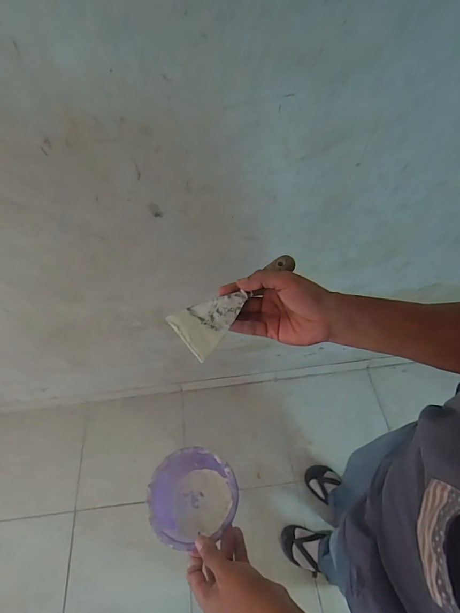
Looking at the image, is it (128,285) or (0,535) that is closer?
(128,285)

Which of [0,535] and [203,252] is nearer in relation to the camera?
[203,252]

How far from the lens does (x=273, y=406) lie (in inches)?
58.69

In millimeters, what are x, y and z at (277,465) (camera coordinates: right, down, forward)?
(183, 607, 1383)

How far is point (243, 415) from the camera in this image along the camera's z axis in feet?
4.87

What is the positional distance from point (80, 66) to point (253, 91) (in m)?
0.26

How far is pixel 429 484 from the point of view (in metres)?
0.32

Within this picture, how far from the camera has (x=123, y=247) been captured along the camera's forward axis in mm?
821

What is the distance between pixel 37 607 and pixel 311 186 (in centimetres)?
149.7

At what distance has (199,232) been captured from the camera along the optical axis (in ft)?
2.68

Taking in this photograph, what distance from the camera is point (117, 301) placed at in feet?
3.22

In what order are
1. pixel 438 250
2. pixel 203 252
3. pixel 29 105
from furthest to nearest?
1. pixel 438 250
2. pixel 203 252
3. pixel 29 105

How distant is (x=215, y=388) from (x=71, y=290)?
792 mm

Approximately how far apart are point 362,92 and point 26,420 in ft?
5.36

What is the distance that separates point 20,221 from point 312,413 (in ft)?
3.96

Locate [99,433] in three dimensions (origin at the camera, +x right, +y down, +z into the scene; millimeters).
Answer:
(-515, 500, 1434)

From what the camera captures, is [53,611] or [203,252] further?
[53,611]

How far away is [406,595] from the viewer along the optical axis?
0.37m

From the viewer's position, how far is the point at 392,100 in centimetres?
61.8

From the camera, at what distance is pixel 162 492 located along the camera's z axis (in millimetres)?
559

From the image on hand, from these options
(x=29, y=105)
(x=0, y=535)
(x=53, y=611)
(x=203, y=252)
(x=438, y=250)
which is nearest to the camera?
(x=29, y=105)

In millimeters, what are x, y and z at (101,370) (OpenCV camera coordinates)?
(-465, 231, 1312)

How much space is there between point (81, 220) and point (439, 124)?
712 mm
